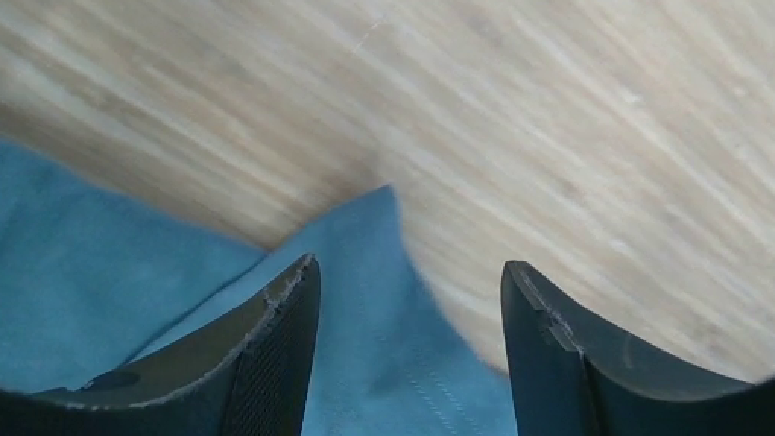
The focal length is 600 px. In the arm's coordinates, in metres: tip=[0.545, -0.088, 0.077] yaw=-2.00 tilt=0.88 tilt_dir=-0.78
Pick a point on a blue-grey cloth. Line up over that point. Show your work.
Blue-grey cloth: pixel (70, 281)
Spot straight below the gripper: (355, 248)
Error right in the image: about -0.081 m
Error up in the image: about -0.003 m
Image right, in the arm's axes = (cos(yaw), sin(yaw)) = (cos(-2.00), sin(-2.00)) = (-0.416, -0.909)
Image up, in the arm's axes = (-sin(yaw), cos(yaw)) = (0.909, -0.416)
Move = error right * image right + error up * image up = -0.081 * (-0.416, -0.909) + (-0.003) * (0.909, -0.416) = (0.031, 0.075) m
Goal = tip + move = (0.545, -0.088) + (0.031, 0.075) = (0.576, -0.013) m
Distance to move = sqrt(0.031^2 + 0.075^2) = 0.081 m
Lined up before moving (within 0.02 m)? 0.081 >= 0.02, so no
